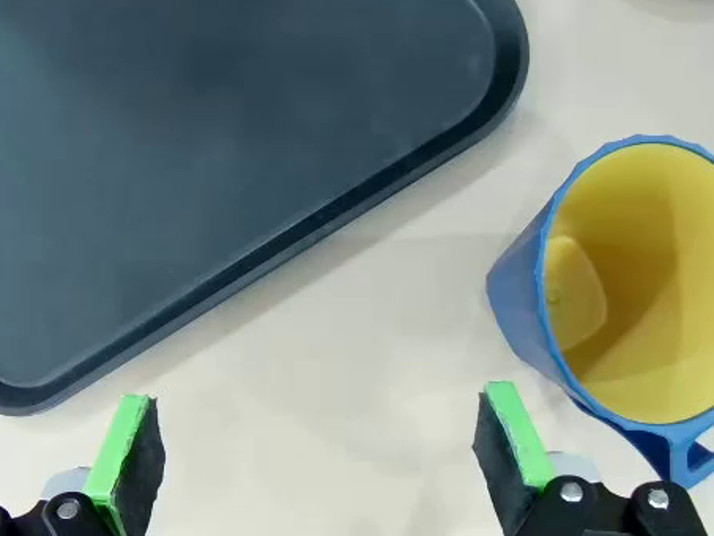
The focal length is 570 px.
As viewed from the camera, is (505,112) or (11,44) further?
(11,44)

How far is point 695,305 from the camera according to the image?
0.564 feet

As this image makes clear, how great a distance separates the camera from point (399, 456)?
0.248m

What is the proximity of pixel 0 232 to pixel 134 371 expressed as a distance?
10.6 cm

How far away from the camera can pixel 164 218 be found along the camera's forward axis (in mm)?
256

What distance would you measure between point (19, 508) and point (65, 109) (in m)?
0.217

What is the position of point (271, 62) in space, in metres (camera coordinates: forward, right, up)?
(0.261, -0.040, 0.099)

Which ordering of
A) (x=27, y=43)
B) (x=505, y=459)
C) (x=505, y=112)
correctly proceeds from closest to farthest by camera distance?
(x=505, y=459) < (x=505, y=112) < (x=27, y=43)

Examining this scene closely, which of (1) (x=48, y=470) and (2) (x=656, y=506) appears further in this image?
(1) (x=48, y=470)

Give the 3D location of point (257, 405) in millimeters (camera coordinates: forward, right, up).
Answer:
(252, -45, -63)

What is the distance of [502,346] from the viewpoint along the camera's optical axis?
0.251 metres

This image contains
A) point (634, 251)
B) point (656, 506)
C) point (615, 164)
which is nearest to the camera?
point (656, 506)

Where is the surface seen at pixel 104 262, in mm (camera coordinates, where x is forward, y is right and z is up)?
(256, -121, 2)

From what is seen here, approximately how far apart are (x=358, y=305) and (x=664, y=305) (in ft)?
0.427

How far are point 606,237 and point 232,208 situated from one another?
165 millimetres

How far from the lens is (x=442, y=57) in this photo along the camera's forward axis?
10.16 inches

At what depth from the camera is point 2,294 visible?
0.843 feet

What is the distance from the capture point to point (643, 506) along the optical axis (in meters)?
0.089

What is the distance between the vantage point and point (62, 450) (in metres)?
0.253

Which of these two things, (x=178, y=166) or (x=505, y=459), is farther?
(x=178, y=166)

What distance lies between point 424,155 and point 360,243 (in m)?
0.049

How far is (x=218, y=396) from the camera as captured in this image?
253 millimetres

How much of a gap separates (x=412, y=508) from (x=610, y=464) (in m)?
0.097
